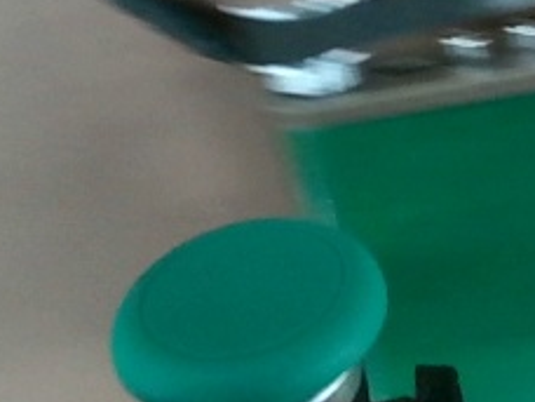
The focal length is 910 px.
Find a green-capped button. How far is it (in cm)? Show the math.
Position in the image: (252, 316)
Endpoints: (126, 382), (371, 259)
Size in pixels = sqrt((371 - 126)^2 + (382 - 259)^2) = 274 px
Physical size: about 4.0 cm
Distance = focal length * physical size / size in pixels = 910 * 4.0 / 274 = 13.3 cm
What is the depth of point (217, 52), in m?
0.26
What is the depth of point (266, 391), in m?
0.12
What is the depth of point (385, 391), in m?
0.22
